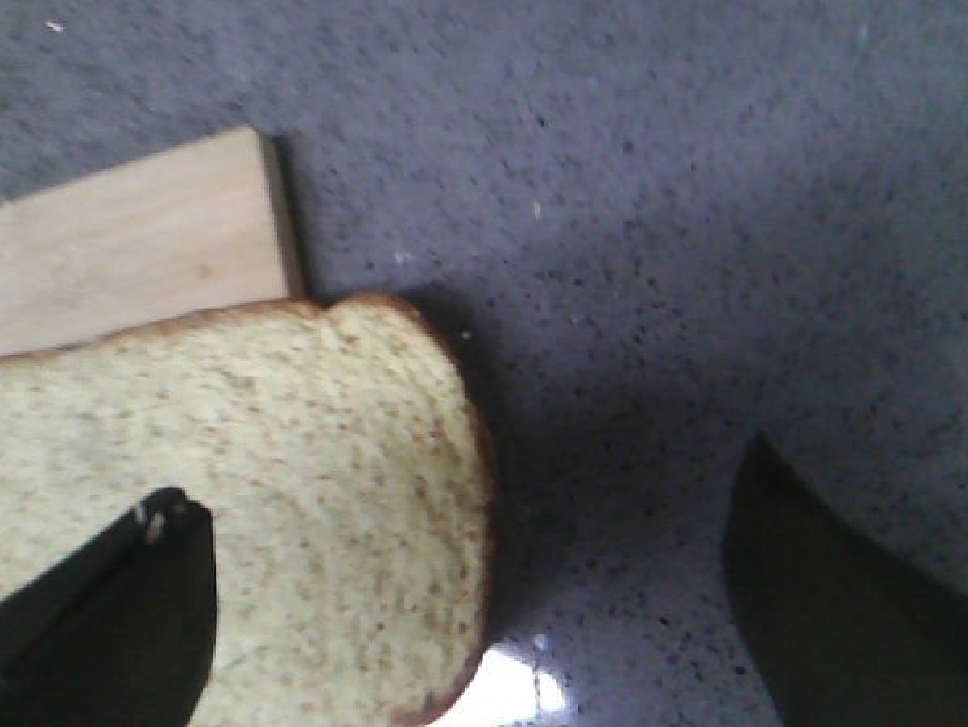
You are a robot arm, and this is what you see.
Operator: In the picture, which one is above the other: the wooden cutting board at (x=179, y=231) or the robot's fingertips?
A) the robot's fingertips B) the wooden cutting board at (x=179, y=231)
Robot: B
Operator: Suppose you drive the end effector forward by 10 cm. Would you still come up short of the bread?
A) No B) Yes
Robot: A
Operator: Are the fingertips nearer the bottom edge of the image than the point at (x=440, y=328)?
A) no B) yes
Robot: B
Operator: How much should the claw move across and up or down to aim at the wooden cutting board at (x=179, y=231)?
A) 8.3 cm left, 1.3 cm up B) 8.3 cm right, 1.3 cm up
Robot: A
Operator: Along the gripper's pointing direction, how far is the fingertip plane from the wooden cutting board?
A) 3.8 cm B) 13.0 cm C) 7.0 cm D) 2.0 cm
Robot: B
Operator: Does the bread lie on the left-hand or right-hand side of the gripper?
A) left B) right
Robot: A
